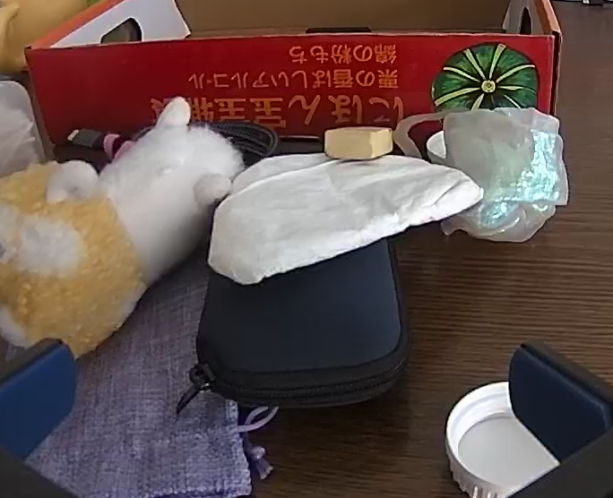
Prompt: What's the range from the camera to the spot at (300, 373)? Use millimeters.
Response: The camera is 204 mm from the spot at (300, 373).

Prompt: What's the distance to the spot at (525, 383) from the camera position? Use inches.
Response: 4.7 in.

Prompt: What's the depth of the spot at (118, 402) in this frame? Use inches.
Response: Somewhere near 9.1 in.

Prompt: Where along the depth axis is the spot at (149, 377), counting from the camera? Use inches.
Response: I'd say 9.5 in.

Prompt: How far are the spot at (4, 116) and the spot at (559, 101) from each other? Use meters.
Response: It's about 0.358 m.

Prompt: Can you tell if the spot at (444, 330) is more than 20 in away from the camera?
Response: nope

